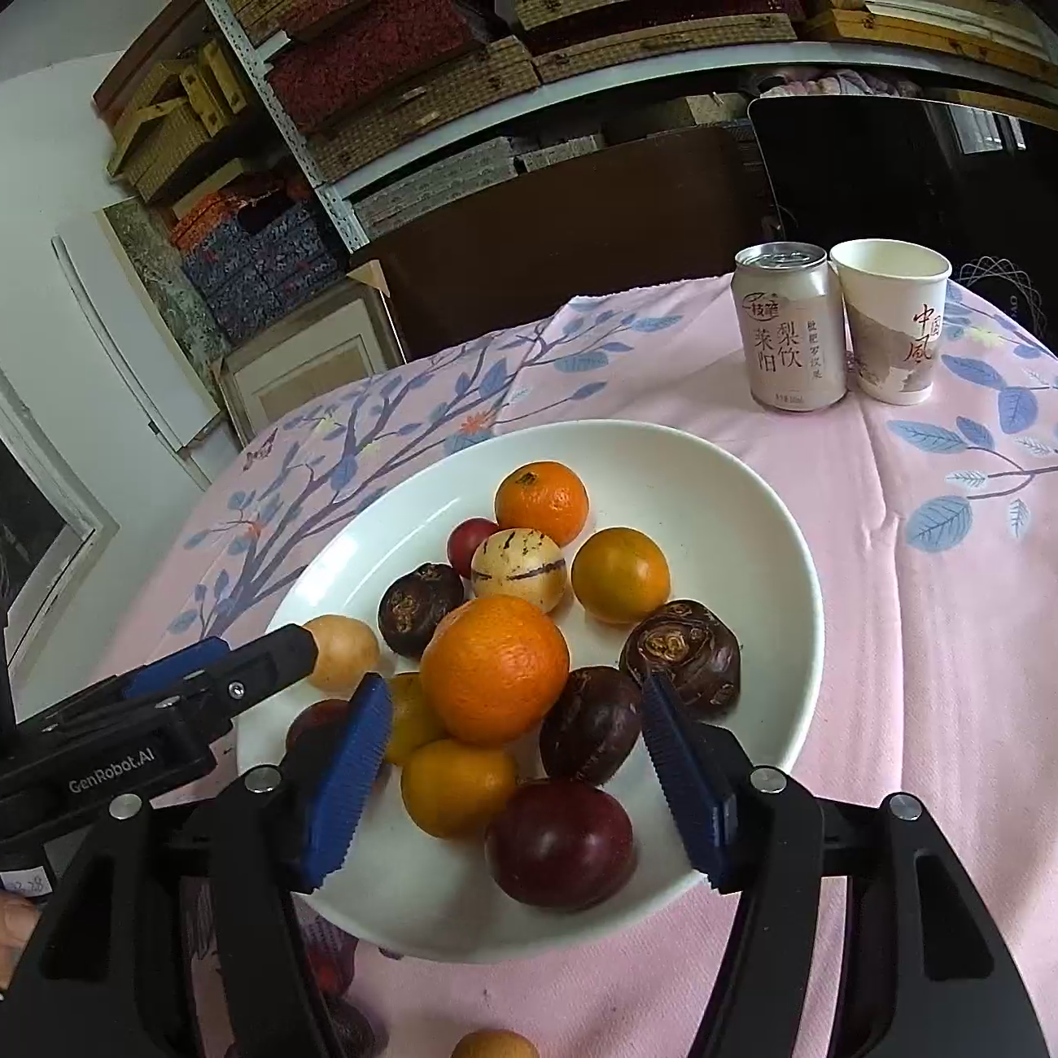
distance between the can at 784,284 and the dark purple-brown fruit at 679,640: 7.5 in
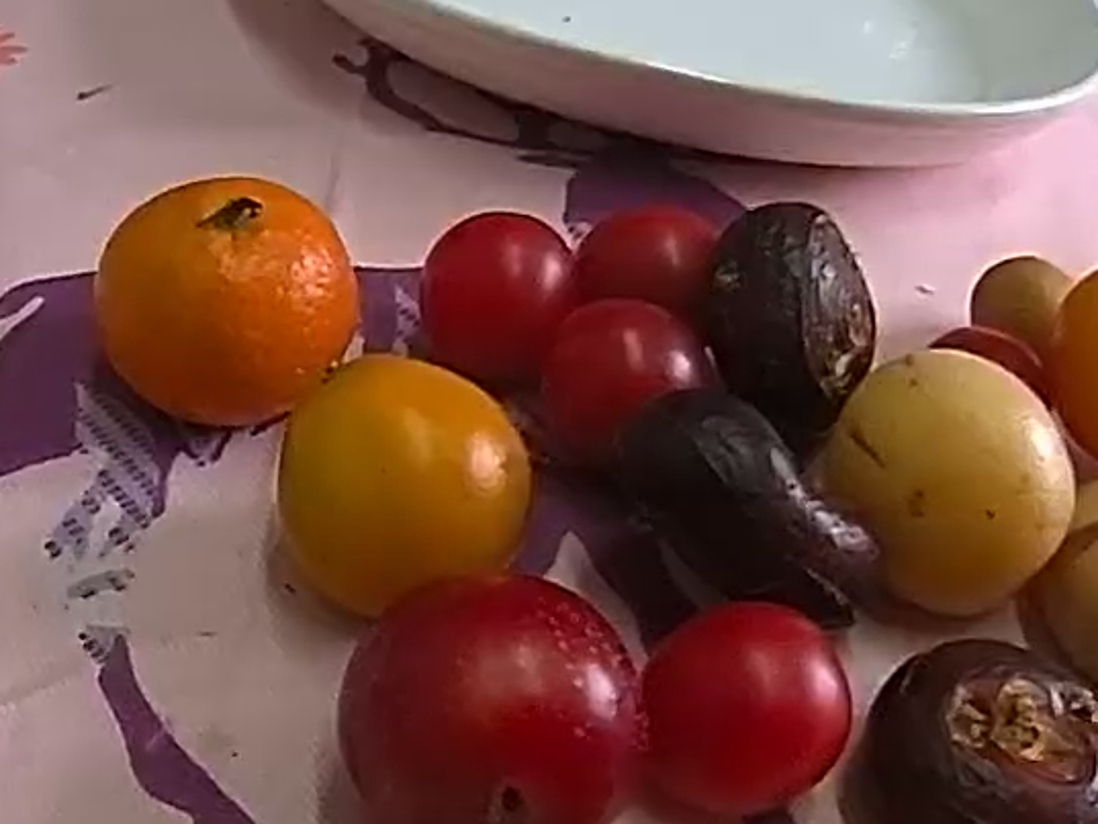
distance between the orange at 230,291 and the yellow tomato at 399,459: 1.8 in
